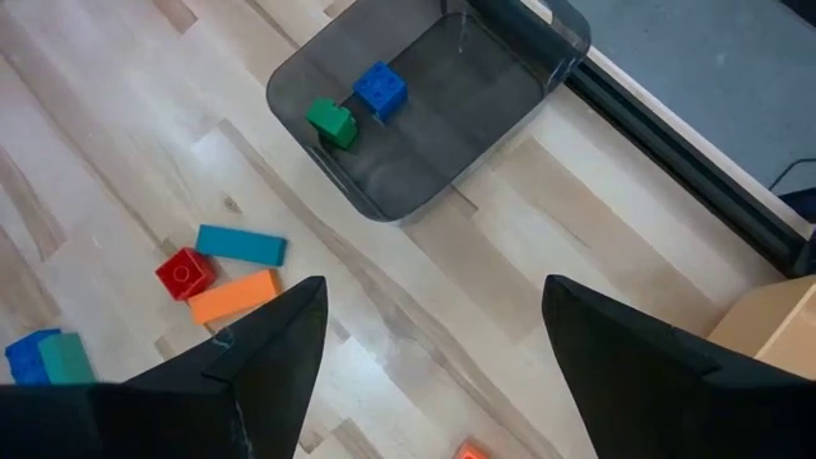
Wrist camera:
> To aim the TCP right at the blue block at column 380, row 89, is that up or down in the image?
up
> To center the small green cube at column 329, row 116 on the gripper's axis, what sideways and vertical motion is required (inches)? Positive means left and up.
(2.8, 0.9)
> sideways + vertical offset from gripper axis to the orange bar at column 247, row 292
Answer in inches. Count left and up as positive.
(5.5, -4.3)
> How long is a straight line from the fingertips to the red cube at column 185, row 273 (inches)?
11.7
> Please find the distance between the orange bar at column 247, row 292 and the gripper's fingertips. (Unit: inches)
10.5
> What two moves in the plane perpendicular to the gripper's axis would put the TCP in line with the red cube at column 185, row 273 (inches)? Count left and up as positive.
(7.6, -3.8)
